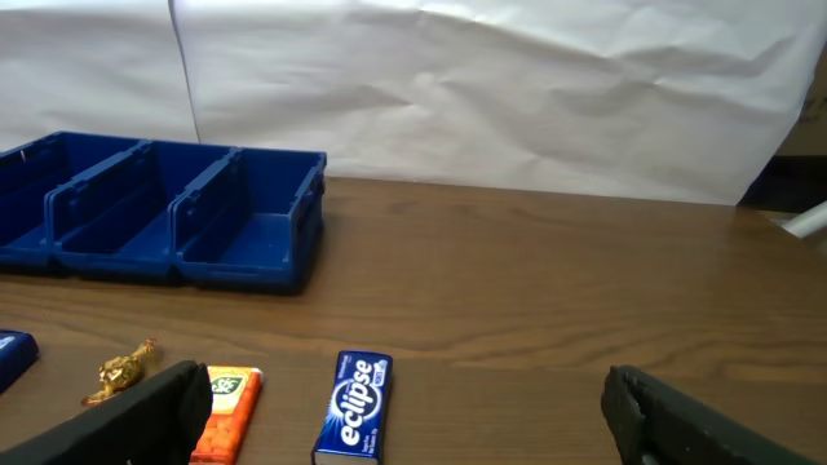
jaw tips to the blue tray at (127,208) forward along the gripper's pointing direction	0.302 m.
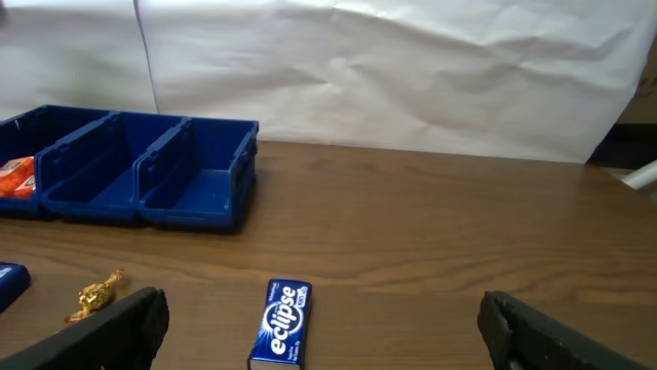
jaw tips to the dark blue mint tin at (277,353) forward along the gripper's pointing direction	0.078 m.
